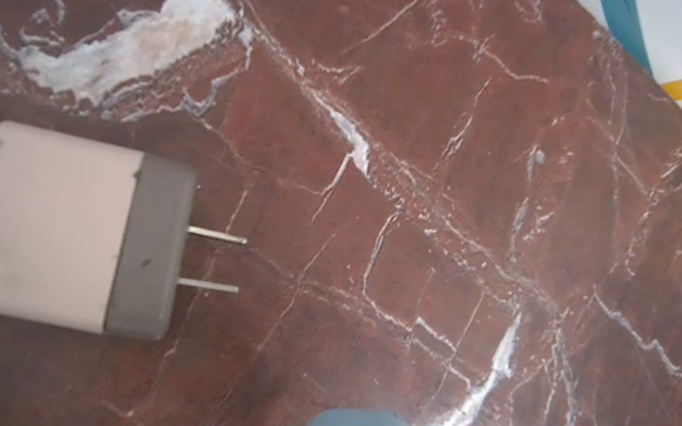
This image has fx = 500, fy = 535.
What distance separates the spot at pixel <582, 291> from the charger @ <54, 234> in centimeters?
Around 18.0 centimetres, point to point.
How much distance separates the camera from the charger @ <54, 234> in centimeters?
The camera is 11.4 centimetres from the charger @ <54, 234>.
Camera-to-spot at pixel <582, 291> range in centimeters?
19.5 centimetres from the camera.
